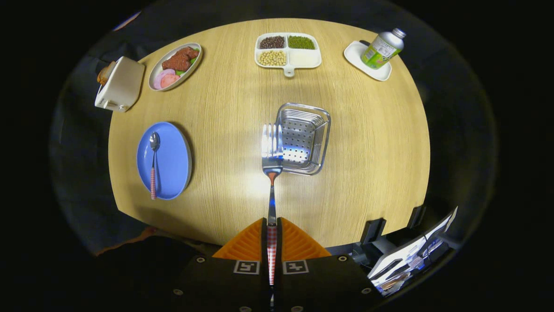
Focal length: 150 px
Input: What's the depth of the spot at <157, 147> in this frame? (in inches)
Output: Estimated at 12.2 inches.
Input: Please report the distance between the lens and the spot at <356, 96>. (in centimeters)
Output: 28.0 centimeters from the camera.
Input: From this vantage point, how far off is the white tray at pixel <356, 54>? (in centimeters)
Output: Around 26.8 centimeters.
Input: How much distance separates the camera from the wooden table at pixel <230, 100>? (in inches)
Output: I'd estimate 11.9 inches.
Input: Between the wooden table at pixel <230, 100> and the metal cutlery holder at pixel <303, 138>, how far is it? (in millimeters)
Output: roughly 182 millimeters
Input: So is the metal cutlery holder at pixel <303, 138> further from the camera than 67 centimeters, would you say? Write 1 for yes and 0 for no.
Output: 0
